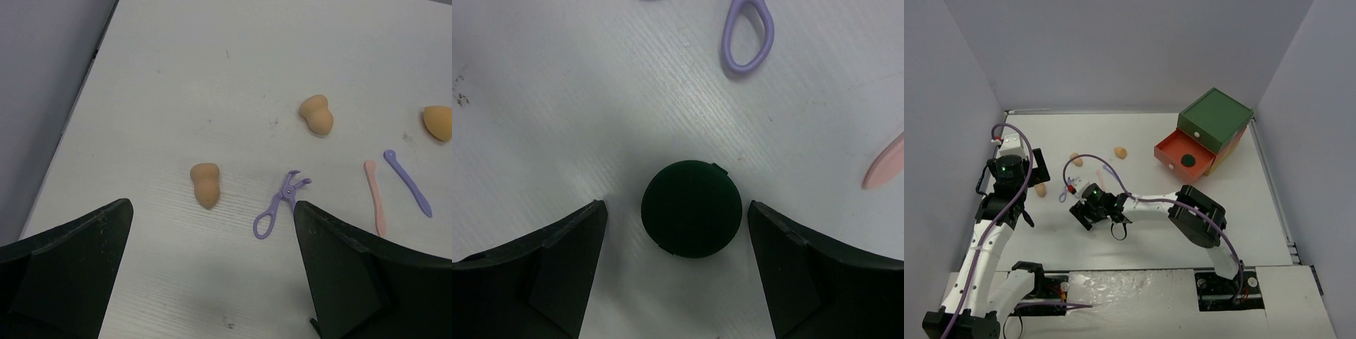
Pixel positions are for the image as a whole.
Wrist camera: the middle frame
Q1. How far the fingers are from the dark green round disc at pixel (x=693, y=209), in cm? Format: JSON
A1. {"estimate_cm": 1.1}

